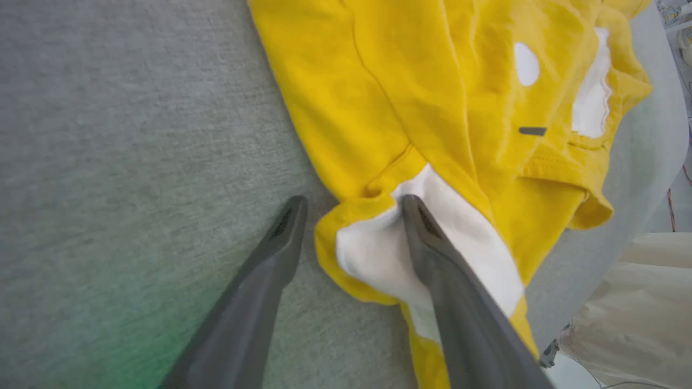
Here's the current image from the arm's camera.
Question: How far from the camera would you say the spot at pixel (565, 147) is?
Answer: I'd say 16 cm.

